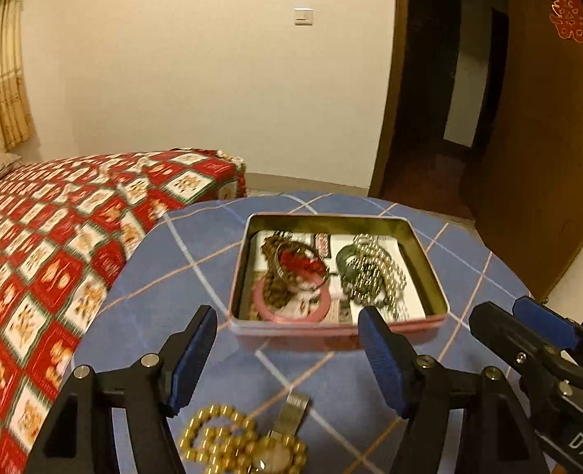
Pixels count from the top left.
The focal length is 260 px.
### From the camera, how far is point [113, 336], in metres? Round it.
0.20m.

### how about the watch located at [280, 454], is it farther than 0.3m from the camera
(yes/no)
No.

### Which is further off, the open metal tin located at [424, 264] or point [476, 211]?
Point [476, 211].

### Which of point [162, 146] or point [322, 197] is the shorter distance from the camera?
Point [322, 197].

